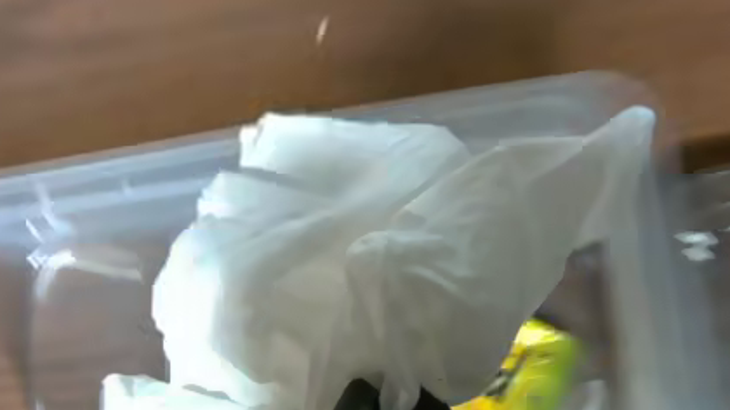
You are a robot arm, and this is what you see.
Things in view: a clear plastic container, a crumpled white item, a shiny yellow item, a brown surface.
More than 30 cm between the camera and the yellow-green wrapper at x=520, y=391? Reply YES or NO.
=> NO
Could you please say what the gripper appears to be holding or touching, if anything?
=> The dark gripper tips at the bottom edge appear to be touching the thin white material.
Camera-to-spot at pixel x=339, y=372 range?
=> 10 cm
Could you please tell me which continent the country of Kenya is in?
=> Africa
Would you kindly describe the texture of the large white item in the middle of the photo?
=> Crumpled, with soft folds
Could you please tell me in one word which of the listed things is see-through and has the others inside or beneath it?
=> Container
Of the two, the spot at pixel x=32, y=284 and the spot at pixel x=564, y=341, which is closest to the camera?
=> The spot at pixel x=564, y=341
